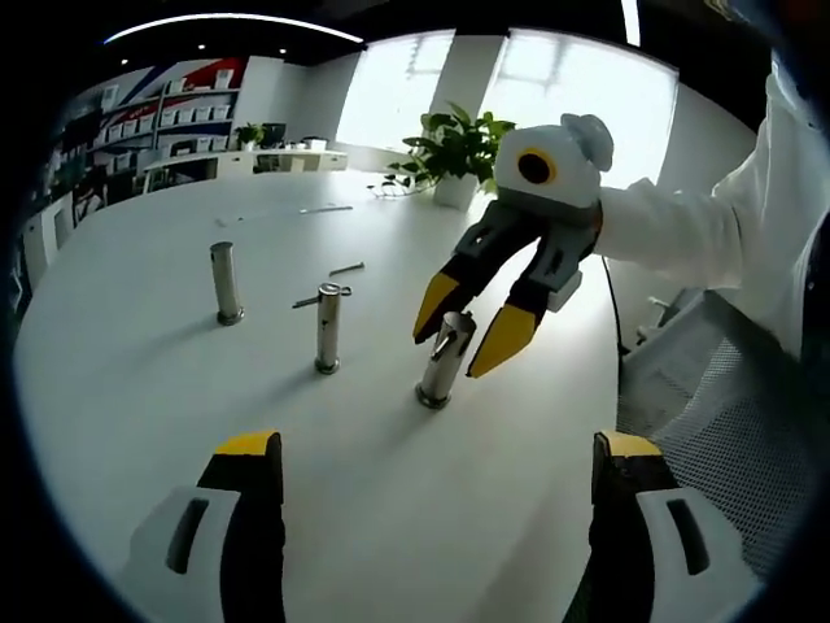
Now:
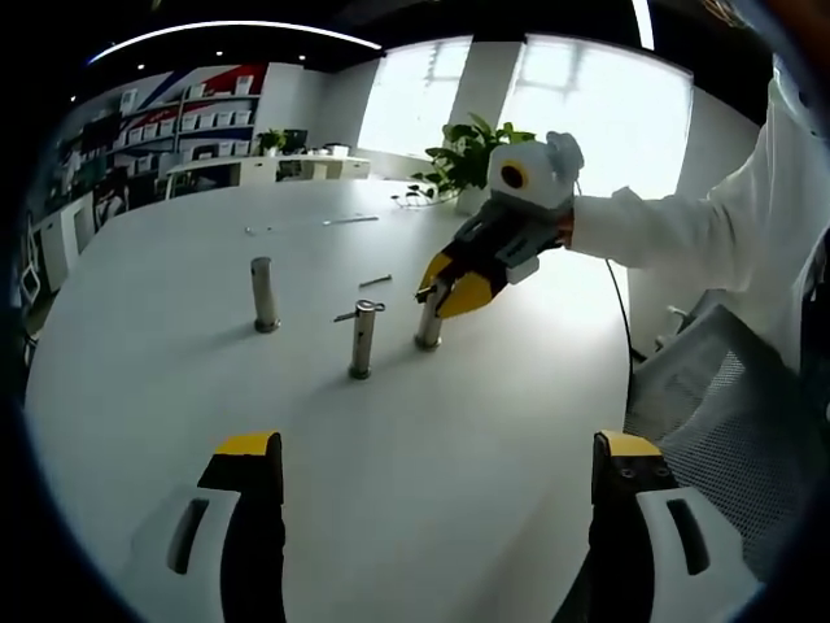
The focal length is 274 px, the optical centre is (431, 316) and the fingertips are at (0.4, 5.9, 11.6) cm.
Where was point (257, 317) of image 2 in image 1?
[219, 308]
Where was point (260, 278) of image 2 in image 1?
[220, 264]
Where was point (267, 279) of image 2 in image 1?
[227, 265]
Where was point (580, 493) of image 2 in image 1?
[579, 494]
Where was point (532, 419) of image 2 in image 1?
[518, 415]
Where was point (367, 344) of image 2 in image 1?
[333, 334]
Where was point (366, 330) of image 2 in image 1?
[331, 318]
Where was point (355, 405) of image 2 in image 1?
[324, 400]
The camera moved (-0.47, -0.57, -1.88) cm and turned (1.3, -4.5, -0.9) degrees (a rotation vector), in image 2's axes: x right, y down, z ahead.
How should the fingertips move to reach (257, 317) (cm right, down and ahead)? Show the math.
In image 1: (219, 308)
Lens distortion: too large to triangulate
Estimated depth ≈ 21.2 cm
Right of the camera ≈ -15.7 cm
Down from the camera ≈ 0.1 cm
Offset = (right, down, depth) − fingertips = (-15.7, 0.1, 21.2) − (0.4, 5.9, 11.6) = (-16.1, -5.8, 9.6) cm
Would closing now pinch that exact spot? no
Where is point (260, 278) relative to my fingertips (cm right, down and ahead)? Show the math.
In image 1: (220, 264)
Lens distortion: too large to triangulate
Estimated depth ≈ 18.9 cm
Right of the camera ≈ -13.9 cm
Down from the camera ≈ -3.1 cm
Offset = (right, down, depth) − fingertips = (-13.9, -3.1, 18.9) − (0.4, 5.9, 11.6) = (-14.3, -9.0, 7.3) cm
Would closing now pinch that exact spot? no
